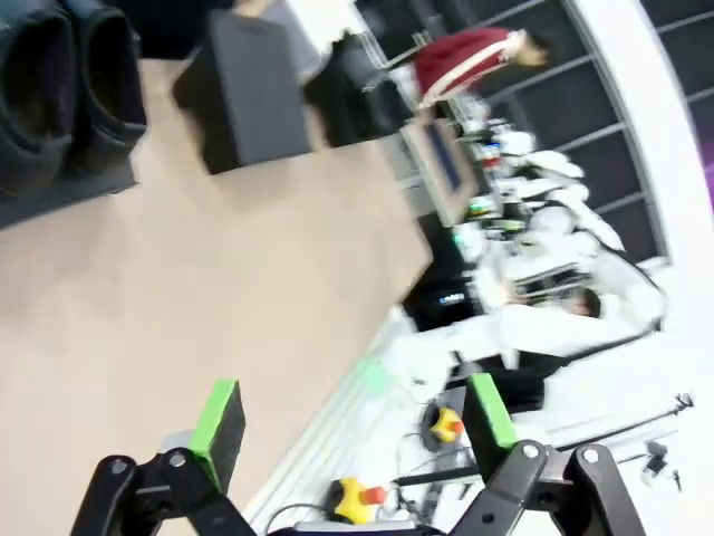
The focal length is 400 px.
what depth is the spot at (653, 307) at
Roughly is fine.

75 cm.

camera to the spot at (337, 237) distance pls
Roughly is fine.

79 cm.

What is the direct line distance between the spot at (142, 476) and the spot at (512, 309)? Roughly is fine.

96 cm.

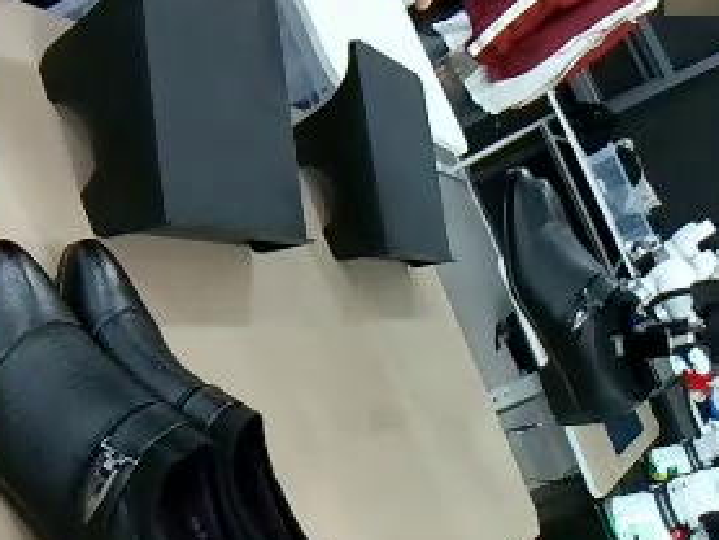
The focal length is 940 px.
what depth is the spot at (619, 450) at
Roughly is fine.

235 cm.

camera to the spot at (320, 66) distance pls
Roughly is fine.

127 cm.

What is the direct line distance between the spot at (619, 450) and the spot at (219, 377)? Roughly is fine.

184 cm.

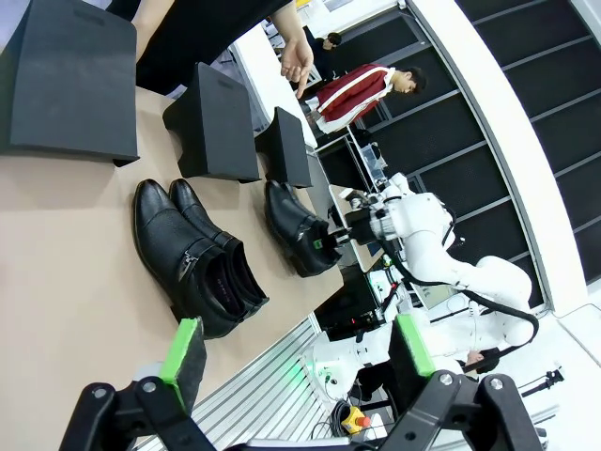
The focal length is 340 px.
what depth is the spot at (184, 199) at
Roughly is fine.

56 cm.

camera to the spot at (228, 165) distance pls
Roughly is fine.

69 cm.

What is the direct line distance between the spot at (584, 317) and the spot at (184, 199)? Roughly is fine.

439 cm.

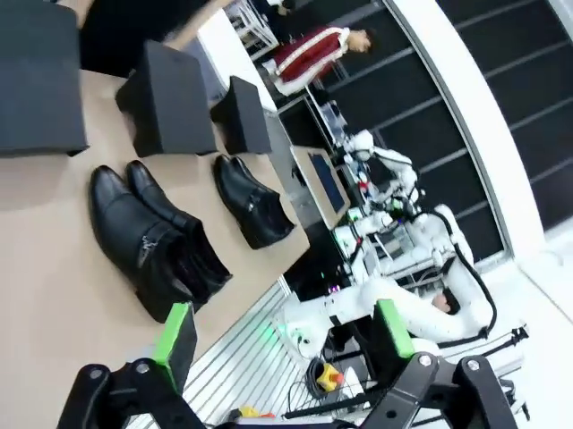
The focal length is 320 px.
what depth is the spot at (490, 262) at
Roughly is fine.

400 cm.

camera to the spot at (317, 111) distance pls
Roughly is fine.

430 cm.

What is the direct line distance between the spot at (346, 236) and the spot at (464, 28)? Roughly is fine.

352 cm.

